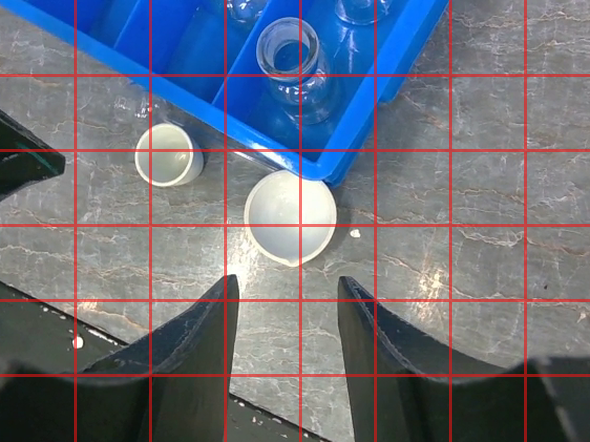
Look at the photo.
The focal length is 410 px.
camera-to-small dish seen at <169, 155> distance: 0.315 m
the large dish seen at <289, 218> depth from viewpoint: 0.291 m
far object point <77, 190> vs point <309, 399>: point <77, 190>
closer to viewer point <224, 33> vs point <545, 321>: point <545, 321>
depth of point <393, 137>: 0.294 m
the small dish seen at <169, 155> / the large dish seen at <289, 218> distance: 0.107 m
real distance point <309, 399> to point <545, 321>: 0.172 m
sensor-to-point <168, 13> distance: 0.289 m
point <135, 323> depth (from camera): 0.334 m
